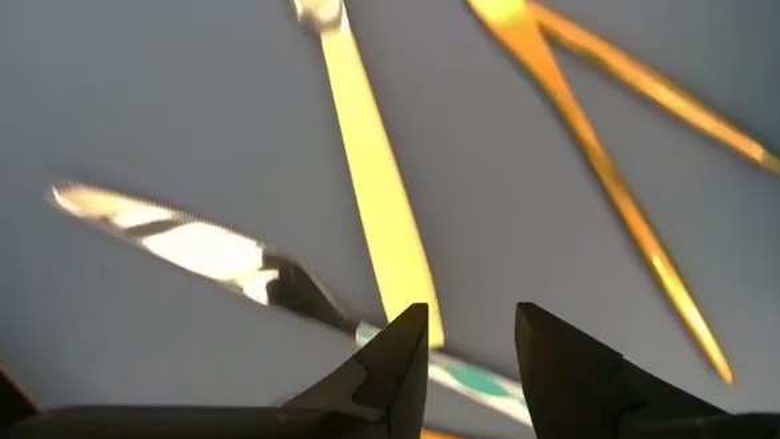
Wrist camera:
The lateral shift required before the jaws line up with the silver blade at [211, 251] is 90 mm left.
